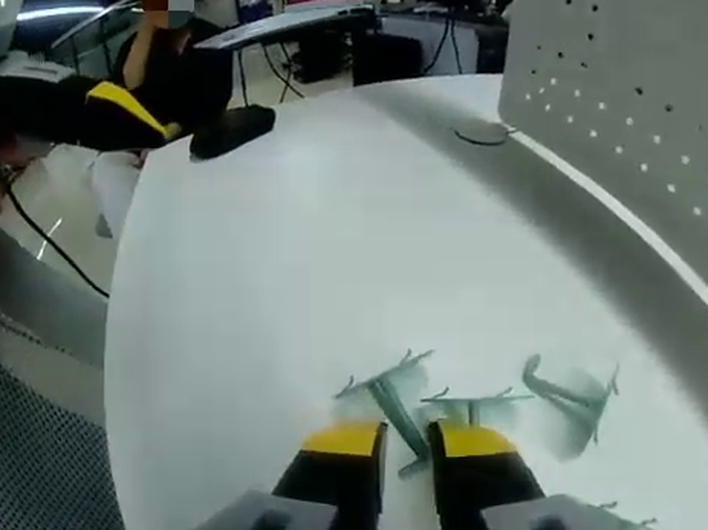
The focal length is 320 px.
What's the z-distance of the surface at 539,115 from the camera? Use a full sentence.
The distance between the lens and the surface at 539,115 is 0.234 metres.
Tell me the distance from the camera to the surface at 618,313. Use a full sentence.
Along the camera's viewing axis, the surface at 618,313 is 0.136 metres out.
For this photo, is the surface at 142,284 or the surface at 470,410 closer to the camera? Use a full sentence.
Comparing how far the surface at 142,284 and the surface at 470,410 are from the camera, the nearer is the surface at 470,410.
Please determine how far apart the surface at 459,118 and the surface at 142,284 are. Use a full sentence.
The distance from the surface at 459,118 to the surface at 142,284 is 0.336 metres.
